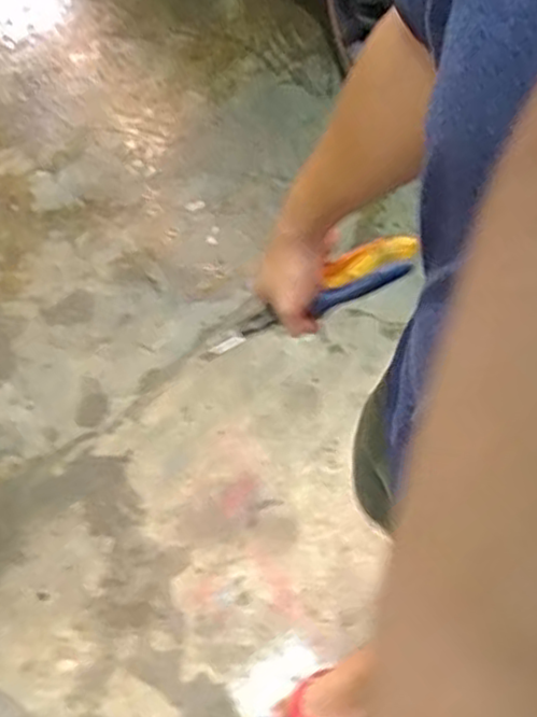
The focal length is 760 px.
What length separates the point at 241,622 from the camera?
1.391m

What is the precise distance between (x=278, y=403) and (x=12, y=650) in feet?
2.347

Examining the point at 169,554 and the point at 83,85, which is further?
the point at 83,85

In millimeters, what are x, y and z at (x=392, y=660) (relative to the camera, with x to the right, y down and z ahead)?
(211, 516, 1259)

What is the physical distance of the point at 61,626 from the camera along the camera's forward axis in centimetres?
140.9

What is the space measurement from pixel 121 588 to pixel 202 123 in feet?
4.171

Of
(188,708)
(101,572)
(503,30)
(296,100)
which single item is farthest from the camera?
(296,100)

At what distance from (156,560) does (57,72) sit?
1490 millimetres

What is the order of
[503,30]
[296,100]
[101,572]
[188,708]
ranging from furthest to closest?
[296,100]
[101,572]
[188,708]
[503,30]

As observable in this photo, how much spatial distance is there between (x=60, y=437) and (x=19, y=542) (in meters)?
0.238

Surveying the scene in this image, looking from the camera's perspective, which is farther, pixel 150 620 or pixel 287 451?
pixel 287 451

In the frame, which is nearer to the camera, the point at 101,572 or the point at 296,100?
the point at 101,572

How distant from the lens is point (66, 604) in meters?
1.431

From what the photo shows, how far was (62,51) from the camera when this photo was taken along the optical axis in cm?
229.6

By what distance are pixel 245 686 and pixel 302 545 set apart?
282 mm

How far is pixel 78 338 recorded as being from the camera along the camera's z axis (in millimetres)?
1752

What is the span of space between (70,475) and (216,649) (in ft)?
1.561

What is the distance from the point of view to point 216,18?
2.331 metres

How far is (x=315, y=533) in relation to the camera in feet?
4.834

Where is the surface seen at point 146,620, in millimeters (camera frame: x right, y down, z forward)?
(-230, 496, 1409)

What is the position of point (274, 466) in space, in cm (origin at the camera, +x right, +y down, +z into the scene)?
(1.3, 22.6, 156.9)

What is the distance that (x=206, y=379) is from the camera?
1671 mm

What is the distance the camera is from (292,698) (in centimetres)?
130.3
